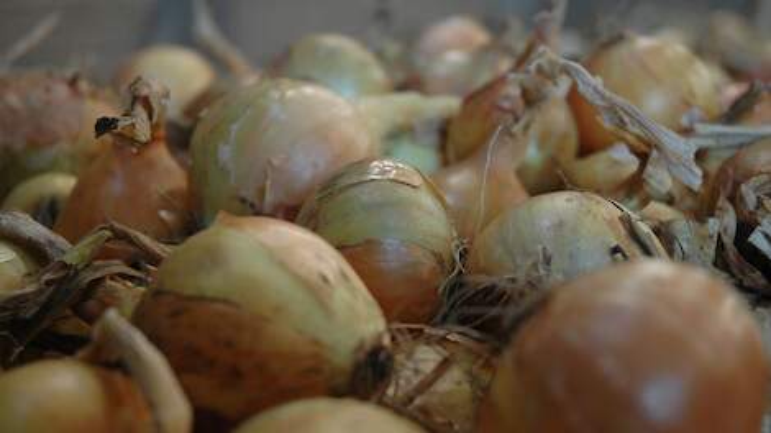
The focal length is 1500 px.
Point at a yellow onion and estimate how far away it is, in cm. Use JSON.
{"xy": [263, 317], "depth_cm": 44.3}
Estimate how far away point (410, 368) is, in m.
0.475
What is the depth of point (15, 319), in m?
0.507
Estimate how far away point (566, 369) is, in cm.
39.6
